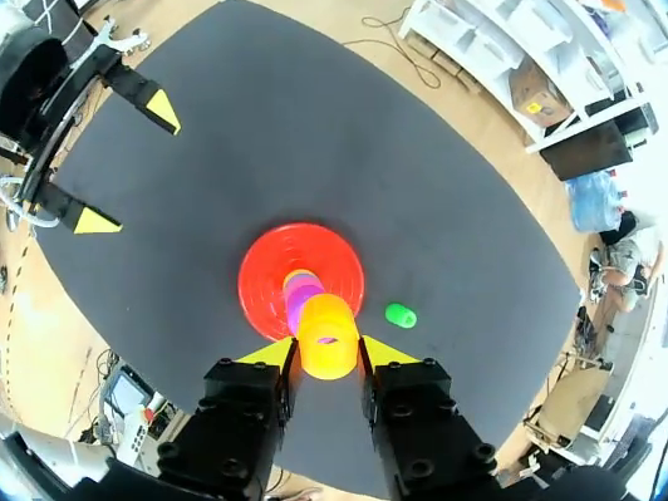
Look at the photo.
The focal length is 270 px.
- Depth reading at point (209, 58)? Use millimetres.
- 343 millimetres
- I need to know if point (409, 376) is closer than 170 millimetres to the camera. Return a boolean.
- true
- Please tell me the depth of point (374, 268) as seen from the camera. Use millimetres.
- 383 millimetres
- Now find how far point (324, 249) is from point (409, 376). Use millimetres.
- 274 millimetres
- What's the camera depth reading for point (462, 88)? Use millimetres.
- 1236 millimetres
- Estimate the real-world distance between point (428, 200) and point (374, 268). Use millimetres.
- 141 millimetres
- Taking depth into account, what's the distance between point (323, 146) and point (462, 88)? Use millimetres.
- 1420 millimetres
